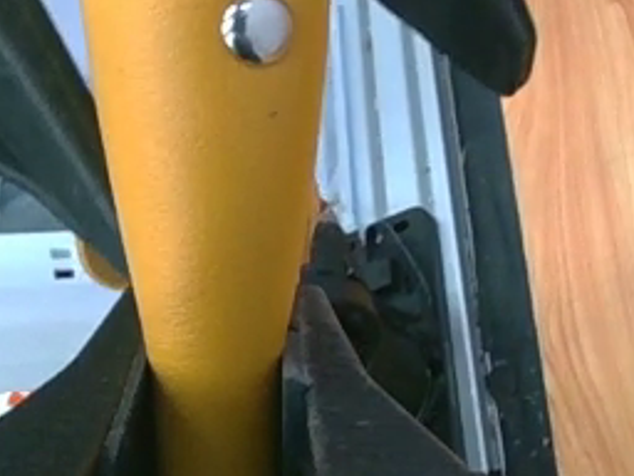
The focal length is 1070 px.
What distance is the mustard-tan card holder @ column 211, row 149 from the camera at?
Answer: I'd estimate 10.2 centimeters.
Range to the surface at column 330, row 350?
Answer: That's 11.7 centimeters.
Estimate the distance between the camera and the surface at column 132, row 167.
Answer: Approximately 10.5 centimeters.
